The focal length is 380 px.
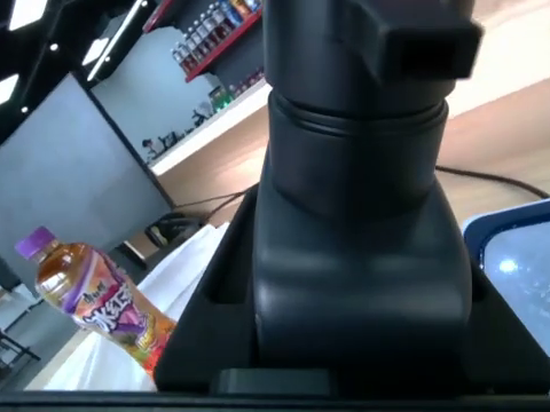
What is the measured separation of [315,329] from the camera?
6.5 cm

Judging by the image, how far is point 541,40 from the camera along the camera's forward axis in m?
0.368

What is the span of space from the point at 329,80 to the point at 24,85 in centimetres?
514.2

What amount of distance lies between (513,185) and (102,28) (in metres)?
4.971

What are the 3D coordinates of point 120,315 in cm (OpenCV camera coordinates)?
(-14.9, 10.7, 38.6)

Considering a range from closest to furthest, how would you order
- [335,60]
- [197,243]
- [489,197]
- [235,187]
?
[335,60] < [489,197] < [197,243] < [235,187]

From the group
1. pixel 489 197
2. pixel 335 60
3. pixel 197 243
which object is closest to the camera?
pixel 335 60

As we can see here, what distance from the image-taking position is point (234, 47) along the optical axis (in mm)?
2173

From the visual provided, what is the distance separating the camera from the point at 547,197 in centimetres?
27.0

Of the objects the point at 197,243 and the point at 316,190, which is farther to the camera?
the point at 197,243

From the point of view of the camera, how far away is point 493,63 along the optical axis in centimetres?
40.4

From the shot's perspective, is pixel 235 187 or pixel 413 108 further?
pixel 235 187

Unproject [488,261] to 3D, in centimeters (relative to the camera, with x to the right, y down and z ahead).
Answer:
(11.1, 2.9, 18.8)

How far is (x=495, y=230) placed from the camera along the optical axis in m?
0.196

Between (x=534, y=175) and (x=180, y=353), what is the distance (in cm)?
33.2

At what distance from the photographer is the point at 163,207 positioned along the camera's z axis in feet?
2.273

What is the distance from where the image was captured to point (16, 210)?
31.20 inches

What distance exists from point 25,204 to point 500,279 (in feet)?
2.764

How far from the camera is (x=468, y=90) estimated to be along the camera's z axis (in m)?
0.439

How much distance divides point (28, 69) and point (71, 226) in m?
4.263

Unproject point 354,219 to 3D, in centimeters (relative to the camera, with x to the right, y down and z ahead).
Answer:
(1.5, 0.2, 7.0)

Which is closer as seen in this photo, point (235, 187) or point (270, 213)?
point (270, 213)

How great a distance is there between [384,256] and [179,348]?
0.136 ft
